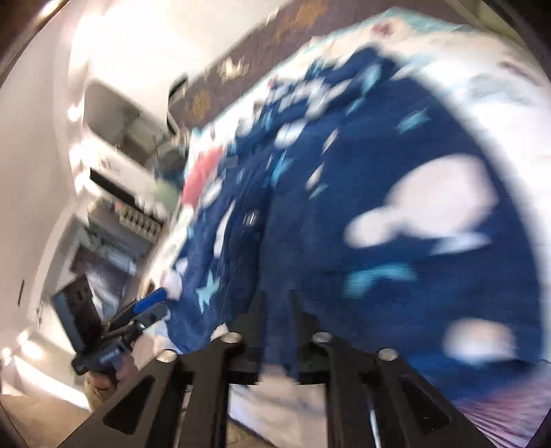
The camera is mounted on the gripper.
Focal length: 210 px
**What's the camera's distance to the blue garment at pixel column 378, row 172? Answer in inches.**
5 inches

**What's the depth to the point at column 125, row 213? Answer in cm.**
347 centimeters

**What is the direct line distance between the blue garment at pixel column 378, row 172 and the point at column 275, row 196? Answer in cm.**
11 centimeters

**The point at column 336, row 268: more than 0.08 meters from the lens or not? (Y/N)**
Y

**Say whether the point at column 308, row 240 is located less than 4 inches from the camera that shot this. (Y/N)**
N

